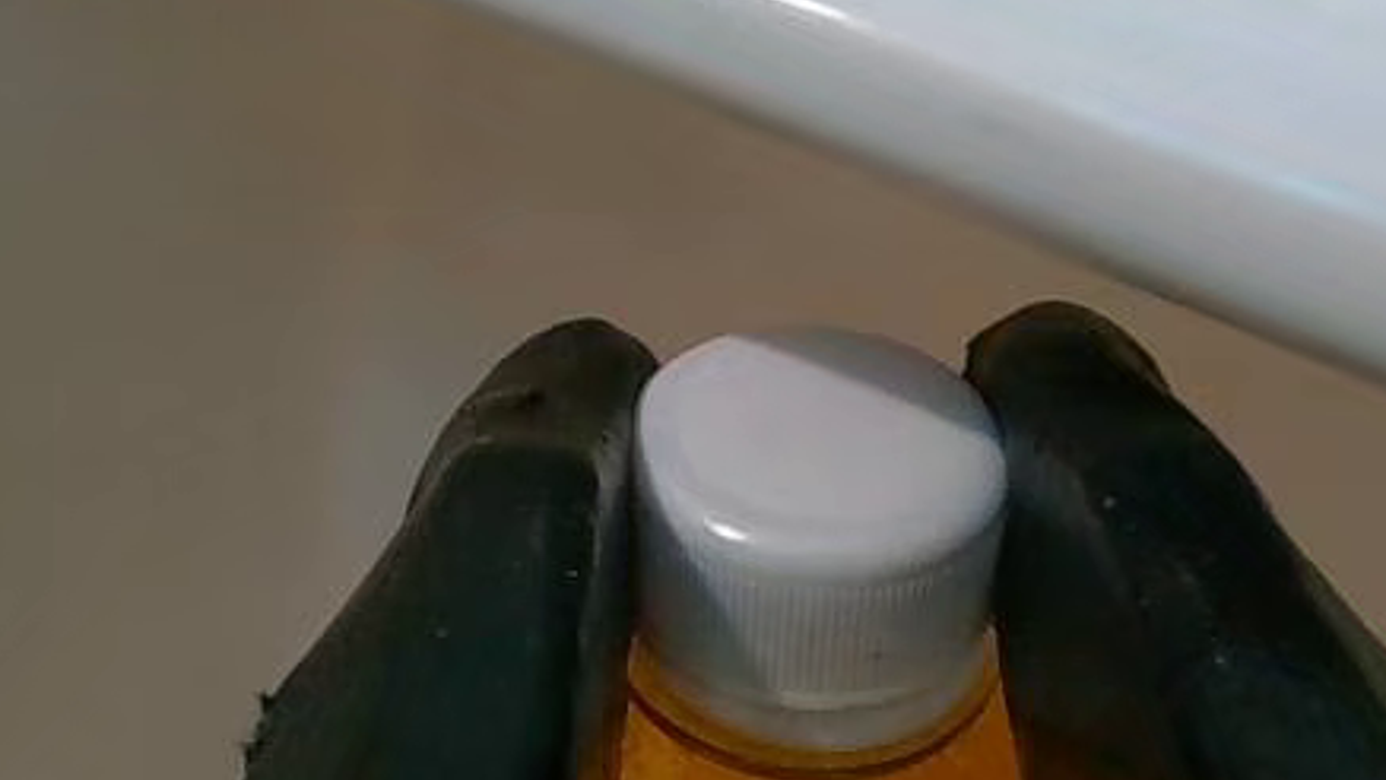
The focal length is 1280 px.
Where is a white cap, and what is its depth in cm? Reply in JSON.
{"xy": [816, 467], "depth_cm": 8.0}
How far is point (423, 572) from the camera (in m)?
0.07
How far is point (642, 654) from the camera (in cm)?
8.3
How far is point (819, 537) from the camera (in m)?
0.08
